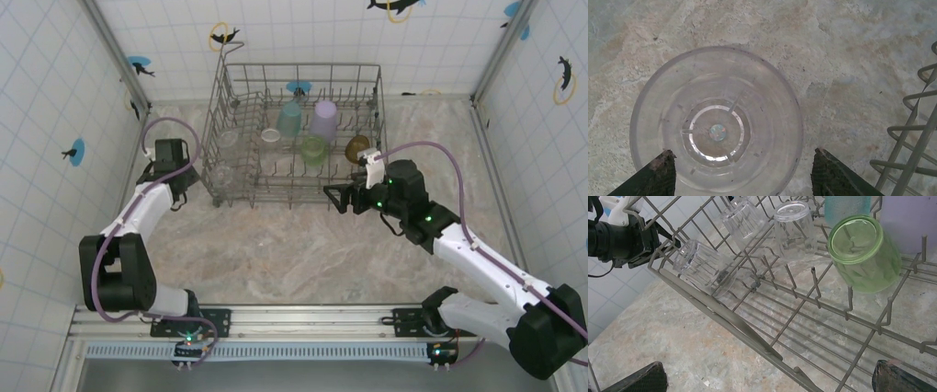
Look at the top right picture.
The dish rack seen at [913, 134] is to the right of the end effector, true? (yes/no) yes
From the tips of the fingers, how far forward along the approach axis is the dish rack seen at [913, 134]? 104 millimeters
